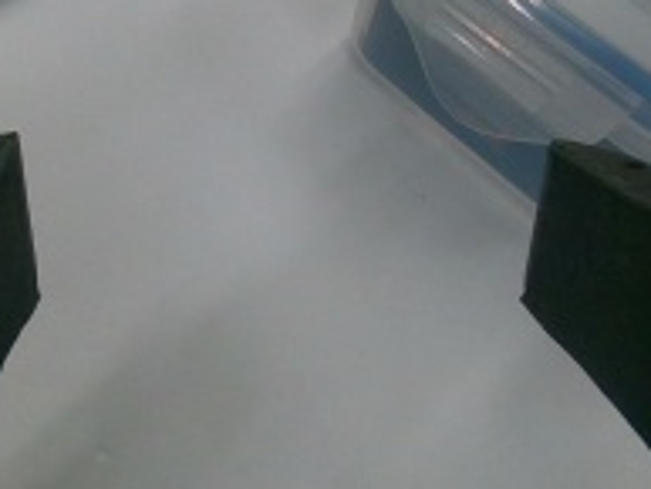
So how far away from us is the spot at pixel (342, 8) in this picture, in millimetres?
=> 193 mm
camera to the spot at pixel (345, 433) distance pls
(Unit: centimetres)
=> 14.3 cm
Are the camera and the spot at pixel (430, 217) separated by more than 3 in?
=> yes
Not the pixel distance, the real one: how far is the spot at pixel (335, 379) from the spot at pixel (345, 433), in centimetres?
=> 1.0 cm
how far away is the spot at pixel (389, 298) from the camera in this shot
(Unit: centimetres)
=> 15.7 cm
